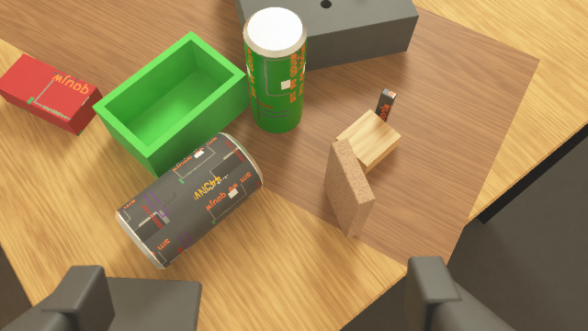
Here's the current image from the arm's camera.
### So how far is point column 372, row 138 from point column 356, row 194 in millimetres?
116 millimeters.

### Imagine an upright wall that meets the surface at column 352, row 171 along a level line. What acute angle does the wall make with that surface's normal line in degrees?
0°.

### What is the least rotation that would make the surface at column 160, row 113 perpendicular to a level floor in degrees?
90°.

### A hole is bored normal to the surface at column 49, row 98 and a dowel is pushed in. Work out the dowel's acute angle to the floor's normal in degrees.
0°.

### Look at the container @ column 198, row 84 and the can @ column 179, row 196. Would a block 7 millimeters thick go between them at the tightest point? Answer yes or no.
Yes.

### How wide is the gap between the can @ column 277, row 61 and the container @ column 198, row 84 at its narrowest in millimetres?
6 millimeters.

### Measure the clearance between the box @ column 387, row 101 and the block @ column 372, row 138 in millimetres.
4 millimeters.

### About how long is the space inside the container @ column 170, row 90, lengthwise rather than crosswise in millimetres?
110 millimeters.

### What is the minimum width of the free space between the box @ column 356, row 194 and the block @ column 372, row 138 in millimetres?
24 millimeters.

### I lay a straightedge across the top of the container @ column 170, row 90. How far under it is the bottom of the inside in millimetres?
48 millimeters.

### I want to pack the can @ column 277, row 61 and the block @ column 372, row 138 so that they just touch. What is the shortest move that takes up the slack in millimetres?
45 millimeters.

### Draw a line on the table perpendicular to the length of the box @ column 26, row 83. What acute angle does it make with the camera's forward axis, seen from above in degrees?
27°.

